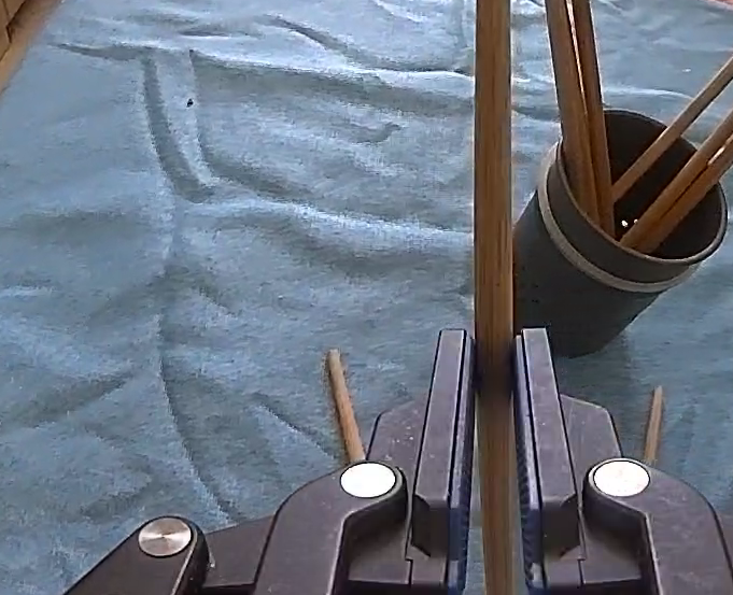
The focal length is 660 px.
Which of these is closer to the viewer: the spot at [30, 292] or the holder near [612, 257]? The holder near [612, 257].
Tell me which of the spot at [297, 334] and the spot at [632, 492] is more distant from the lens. The spot at [297, 334].
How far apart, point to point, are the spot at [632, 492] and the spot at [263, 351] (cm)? Approximately 23.9 cm.
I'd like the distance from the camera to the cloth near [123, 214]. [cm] Approximately 32.3 cm.
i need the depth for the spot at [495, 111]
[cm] Approximately 10.9 cm.
